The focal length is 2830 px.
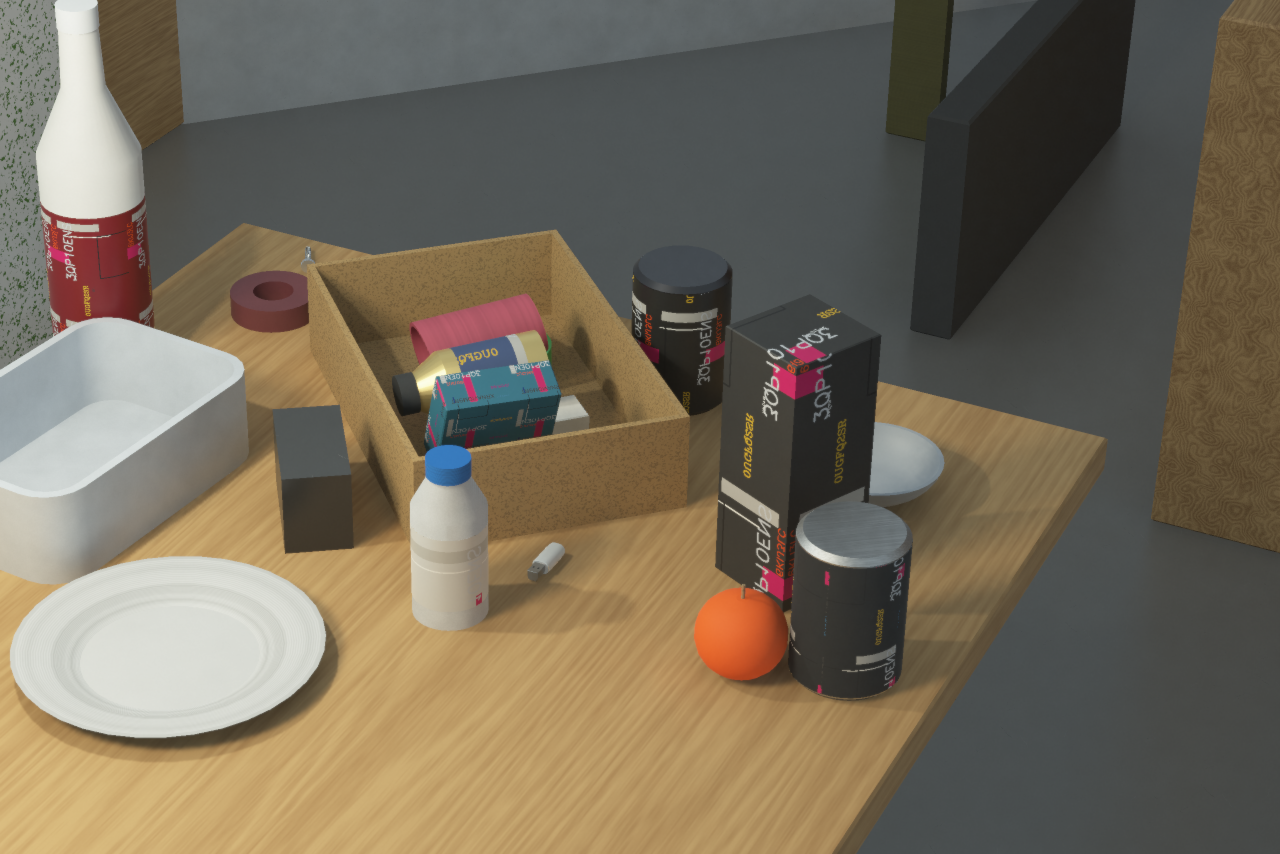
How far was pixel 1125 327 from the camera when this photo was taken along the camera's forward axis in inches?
165.97

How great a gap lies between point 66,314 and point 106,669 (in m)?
0.372

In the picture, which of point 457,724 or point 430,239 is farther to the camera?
point 430,239

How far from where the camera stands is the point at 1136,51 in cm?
510.5

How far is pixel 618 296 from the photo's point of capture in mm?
4263

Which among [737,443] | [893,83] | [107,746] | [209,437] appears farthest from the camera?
[893,83]

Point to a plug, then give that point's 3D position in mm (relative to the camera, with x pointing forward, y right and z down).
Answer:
(545,561), at (1931, -65, 92)

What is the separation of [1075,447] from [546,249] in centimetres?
44.1

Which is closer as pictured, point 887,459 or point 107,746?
point 107,746

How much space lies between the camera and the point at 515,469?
1.946 metres

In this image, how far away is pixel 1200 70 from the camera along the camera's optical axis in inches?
198.37

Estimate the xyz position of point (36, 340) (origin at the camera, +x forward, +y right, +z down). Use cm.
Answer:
(244.7, -52.2, -7.5)

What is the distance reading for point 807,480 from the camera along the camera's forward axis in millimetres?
1858

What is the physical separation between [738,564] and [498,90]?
306.5 centimetres

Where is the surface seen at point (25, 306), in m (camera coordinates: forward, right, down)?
(2.419, -0.526, -0.103)

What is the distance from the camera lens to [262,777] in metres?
1.738

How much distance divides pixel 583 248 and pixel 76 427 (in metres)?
2.352

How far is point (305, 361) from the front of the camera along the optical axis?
217.9cm
